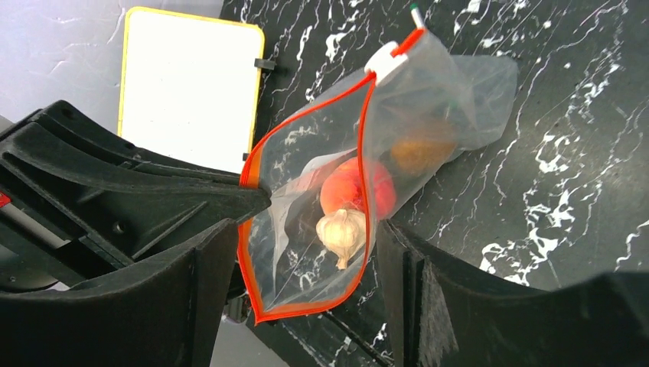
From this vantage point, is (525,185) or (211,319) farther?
(525,185)

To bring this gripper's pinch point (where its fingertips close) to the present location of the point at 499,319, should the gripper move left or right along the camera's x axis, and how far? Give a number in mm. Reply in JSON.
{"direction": "right", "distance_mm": 35}

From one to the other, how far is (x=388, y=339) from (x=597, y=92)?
365 millimetres

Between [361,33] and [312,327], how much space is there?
43.2 cm

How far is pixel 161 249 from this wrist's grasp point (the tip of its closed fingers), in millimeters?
89

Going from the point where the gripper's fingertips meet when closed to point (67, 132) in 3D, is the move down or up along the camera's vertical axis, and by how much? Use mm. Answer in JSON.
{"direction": "up", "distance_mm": 44}

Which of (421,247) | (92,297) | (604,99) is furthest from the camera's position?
(604,99)

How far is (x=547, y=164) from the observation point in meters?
0.340

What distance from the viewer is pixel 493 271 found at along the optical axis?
1.215ft

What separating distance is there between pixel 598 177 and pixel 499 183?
0.282 ft

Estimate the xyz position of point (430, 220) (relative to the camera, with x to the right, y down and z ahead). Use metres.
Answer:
(0.129, 0.041, 0.405)

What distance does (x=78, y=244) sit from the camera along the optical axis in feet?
0.537

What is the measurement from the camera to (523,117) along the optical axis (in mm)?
349

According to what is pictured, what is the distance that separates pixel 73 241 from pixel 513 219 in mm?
383

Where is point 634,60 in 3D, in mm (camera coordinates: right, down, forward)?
(284, -117, 302)

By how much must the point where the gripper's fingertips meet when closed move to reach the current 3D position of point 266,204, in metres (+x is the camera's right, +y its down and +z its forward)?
(-0.026, -0.007, 0.046)

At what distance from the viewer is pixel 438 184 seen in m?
0.398

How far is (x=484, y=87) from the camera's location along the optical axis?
1.164 ft

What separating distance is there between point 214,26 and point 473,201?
0.440 metres

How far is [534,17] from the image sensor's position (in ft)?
1.116

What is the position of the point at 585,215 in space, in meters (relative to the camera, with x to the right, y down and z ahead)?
(0.258, 0.028, 0.324)

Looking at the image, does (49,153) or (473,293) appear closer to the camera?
(473,293)

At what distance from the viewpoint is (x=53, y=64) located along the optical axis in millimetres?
469

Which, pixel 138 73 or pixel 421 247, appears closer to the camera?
pixel 421 247

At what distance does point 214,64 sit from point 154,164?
1.225ft

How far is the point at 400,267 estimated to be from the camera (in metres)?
0.105

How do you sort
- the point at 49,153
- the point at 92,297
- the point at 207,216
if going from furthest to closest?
the point at 207,216, the point at 49,153, the point at 92,297
